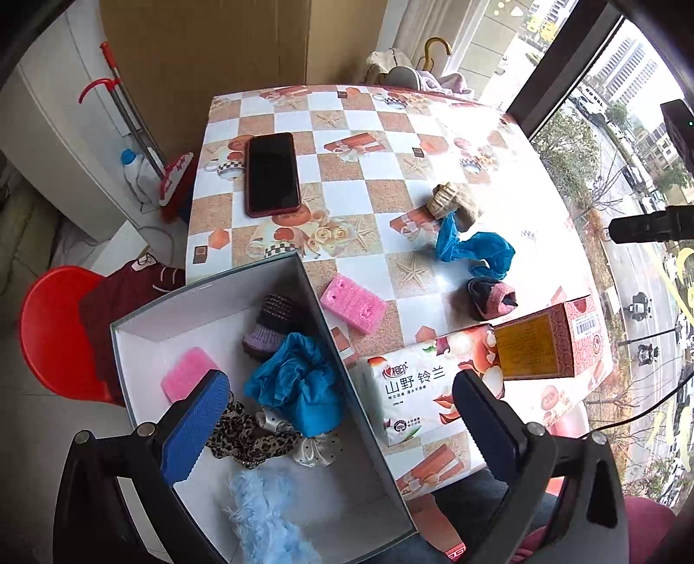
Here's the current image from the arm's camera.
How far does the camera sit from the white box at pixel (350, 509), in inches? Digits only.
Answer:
9.3
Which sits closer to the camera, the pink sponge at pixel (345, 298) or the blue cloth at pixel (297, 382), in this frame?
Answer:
blue cloth
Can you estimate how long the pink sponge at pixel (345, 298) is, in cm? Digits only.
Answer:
7.1
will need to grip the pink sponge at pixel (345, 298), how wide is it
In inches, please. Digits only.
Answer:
1.7
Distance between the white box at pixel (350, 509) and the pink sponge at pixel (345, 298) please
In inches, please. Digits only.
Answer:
10.0
